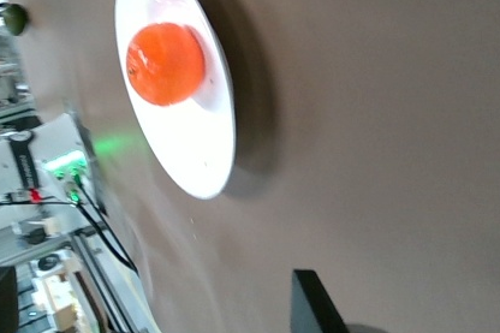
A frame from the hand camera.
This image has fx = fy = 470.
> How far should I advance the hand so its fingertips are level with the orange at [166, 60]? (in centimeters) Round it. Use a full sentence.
Only counting the approach direction, the orange at [166, 60] is forward of the fingertip plane by 24 cm.
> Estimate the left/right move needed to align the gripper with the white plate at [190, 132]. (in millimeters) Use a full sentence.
The left-right offset of the white plate at [190, 132] with respect to the end effector is 15 mm right.
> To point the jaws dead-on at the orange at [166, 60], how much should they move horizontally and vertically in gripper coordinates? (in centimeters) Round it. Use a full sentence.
The sideways and vertical offset from the gripper's axis to the orange at [166, 60] is 1 cm left and 7 cm up.
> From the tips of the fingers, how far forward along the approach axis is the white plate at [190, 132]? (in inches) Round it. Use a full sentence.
The remaining forward travel before the fingers are even with the white plate at [190, 132] is 12 in.
